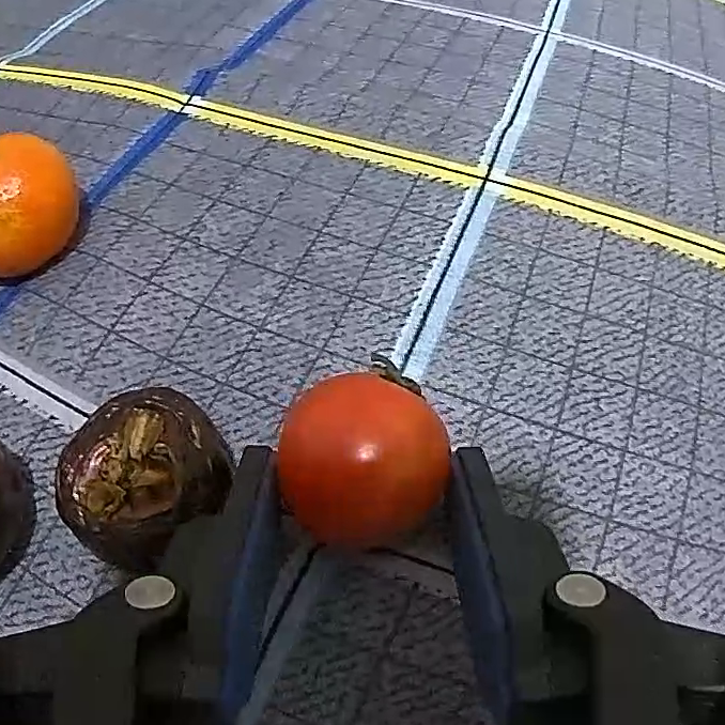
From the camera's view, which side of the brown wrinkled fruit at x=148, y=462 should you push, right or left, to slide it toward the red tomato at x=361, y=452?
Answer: Left.
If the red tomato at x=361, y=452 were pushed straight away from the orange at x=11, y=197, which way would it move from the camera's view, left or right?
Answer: Right.
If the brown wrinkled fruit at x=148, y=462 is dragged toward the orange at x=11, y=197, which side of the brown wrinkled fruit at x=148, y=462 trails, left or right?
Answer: Right.
